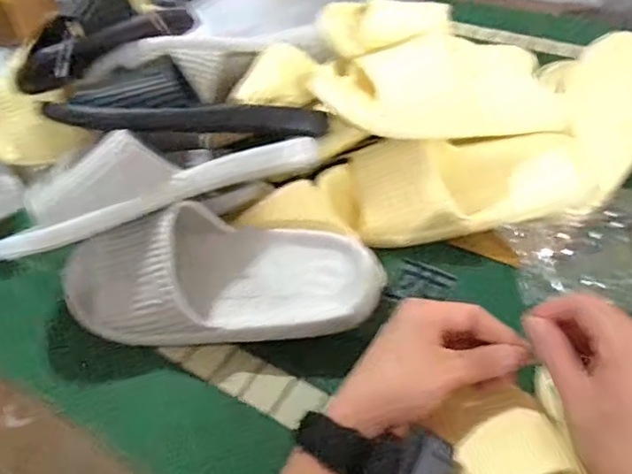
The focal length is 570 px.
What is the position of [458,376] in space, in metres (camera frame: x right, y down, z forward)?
(0.092, 0.090, 0.368)

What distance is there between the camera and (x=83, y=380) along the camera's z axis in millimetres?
476

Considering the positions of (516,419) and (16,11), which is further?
(16,11)

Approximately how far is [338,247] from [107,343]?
22.5 centimetres

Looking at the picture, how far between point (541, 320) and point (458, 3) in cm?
75.9

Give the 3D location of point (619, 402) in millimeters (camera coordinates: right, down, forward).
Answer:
(169, 92, 316)

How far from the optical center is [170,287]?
460 mm

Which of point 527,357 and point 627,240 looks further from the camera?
point 627,240

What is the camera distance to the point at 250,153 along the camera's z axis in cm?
48.5

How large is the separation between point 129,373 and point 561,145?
468 mm

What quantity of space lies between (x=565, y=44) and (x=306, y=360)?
64.5 cm

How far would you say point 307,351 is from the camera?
1.581ft

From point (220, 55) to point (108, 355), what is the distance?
1.106 ft

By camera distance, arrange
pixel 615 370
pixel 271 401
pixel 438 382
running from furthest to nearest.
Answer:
pixel 271 401
pixel 438 382
pixel 615 370

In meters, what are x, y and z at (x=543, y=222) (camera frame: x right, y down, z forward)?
(0.219, -0.014, 0.546)

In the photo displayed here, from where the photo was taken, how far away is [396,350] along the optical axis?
376mm

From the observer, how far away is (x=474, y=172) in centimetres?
54.8

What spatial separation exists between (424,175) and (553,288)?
0.155m

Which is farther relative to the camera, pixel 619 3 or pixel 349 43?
pixel 619 3

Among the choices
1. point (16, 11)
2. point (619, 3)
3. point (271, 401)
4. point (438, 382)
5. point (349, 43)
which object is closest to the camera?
point (438, 382)

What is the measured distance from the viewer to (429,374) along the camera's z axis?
1.200 ft

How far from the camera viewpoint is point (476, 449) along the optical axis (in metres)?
0.359

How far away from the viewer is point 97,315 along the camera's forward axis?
511mm
